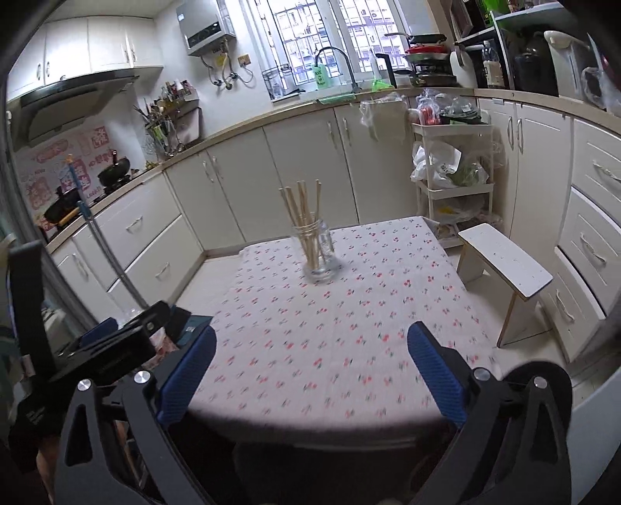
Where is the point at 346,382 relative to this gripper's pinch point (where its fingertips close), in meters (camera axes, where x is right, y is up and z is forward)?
(0.047, -0.138, 0.177)

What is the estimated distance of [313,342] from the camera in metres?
0.38

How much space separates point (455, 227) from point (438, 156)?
37.6 cm

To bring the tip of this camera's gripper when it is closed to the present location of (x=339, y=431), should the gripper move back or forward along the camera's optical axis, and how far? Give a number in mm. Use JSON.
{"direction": "forward", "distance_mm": 122}

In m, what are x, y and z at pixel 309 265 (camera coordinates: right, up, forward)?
(-0.007, -0.011, 0.532)

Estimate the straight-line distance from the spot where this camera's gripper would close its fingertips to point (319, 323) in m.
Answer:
0.30

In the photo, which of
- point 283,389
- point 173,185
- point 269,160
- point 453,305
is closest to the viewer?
point 283,389

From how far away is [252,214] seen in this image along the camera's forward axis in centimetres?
142.3

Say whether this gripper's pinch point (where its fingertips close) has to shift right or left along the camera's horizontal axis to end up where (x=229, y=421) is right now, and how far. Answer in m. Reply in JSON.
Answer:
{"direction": "left", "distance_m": 0.131}

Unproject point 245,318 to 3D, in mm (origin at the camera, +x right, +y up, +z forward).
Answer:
(-137, -120, 469)

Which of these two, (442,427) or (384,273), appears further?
(384,273)

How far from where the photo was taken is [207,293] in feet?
4.43

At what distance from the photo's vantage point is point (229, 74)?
129.0 cm

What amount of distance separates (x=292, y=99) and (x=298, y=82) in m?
0.15

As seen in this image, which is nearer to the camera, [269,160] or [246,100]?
[269,160]

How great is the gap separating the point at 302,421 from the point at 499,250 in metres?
0.78

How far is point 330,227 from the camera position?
1411 mm

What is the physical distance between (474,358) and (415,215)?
112.1 centimetres

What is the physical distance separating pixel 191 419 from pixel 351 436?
0.28m

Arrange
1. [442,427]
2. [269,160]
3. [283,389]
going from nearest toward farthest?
1. [442,427]
2. [283,389]
3. [269,160]

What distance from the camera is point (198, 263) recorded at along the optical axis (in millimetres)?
1596

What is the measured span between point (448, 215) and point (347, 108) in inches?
27.68

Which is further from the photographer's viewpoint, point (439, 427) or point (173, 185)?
point (173, 185)

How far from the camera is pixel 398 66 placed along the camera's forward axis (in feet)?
3.95

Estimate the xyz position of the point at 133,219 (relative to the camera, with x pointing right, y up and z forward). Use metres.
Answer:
(-1.000, 0.227, 1.044)

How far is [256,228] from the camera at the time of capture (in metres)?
1.48

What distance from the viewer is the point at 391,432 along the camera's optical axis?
23.6 centimetres
